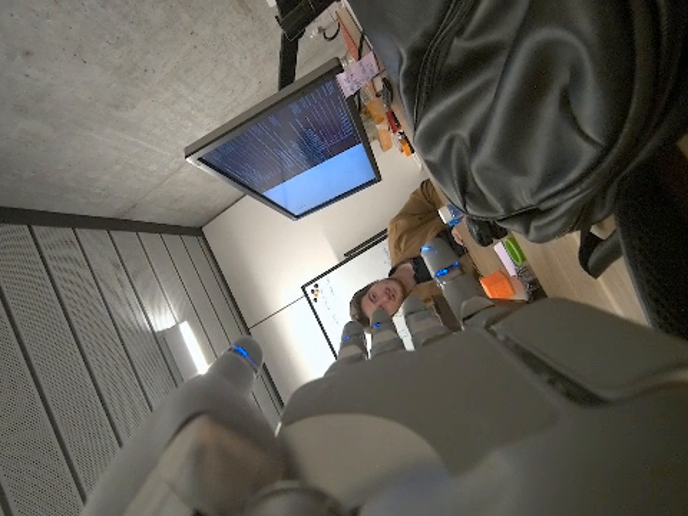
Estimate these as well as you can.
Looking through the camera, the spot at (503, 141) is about 8 inches away.
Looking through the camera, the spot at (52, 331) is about 49 inches away.
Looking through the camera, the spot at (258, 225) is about 101 inches away.
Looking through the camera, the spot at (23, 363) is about 43 inches away.
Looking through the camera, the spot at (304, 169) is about 37 inches away.
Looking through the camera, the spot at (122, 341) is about 60 inches away.
